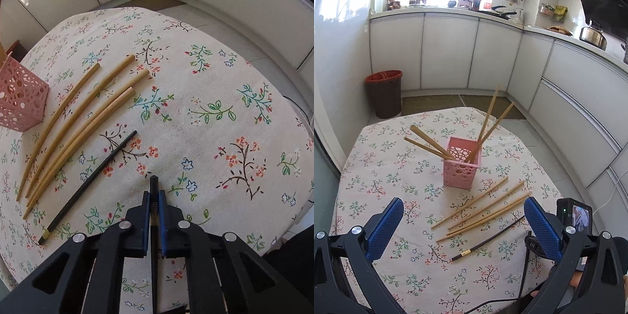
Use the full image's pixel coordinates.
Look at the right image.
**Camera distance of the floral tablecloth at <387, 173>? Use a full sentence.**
The floral tablecloth at <387, 173> lies at roughly 348 mm from the camera.

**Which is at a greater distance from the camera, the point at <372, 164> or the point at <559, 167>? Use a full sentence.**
Out of the point at <372, 164> and the point at <559, 167>, the one further from the camera is the point at <559, 167>.

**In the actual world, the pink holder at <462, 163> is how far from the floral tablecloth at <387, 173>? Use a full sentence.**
The estimated distance from the floral tablecloth at <387, 173> to the pink holder at <462, 163> is 214 mm.

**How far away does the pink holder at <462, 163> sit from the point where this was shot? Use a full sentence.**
The estimated depth of the pink holder at <462, 163> from the camera is 287 mm.

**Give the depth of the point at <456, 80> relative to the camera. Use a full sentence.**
The point at <456, 80> lies at roughly 1137 mm from the camera.

